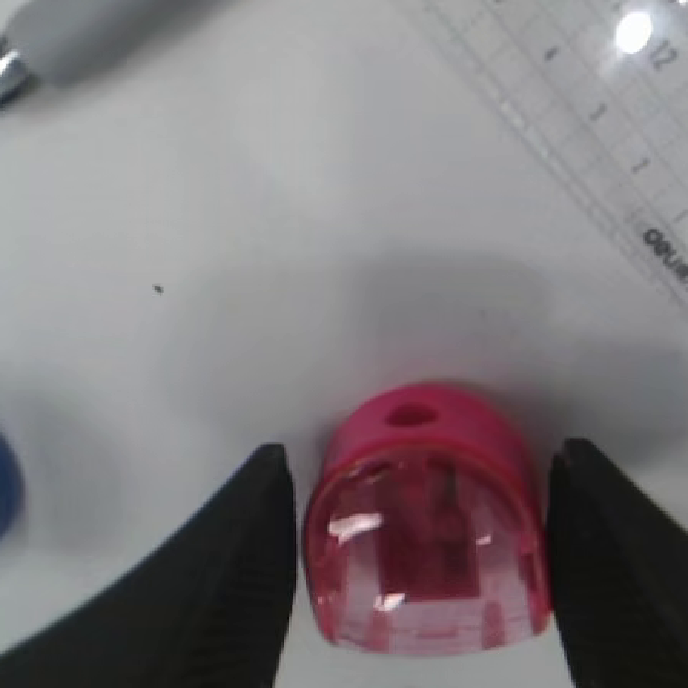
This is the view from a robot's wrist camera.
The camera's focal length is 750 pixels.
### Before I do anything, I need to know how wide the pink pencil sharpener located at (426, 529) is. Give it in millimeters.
around 35 mm

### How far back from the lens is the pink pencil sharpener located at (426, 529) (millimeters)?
around 111 mm

